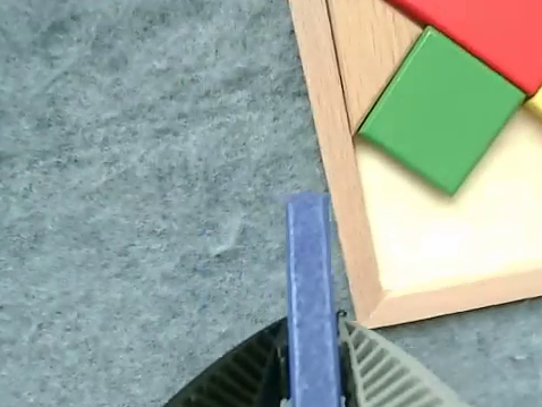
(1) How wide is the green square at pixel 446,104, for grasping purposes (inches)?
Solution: 1.4 in
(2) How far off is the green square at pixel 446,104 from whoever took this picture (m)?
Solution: 0.149 m
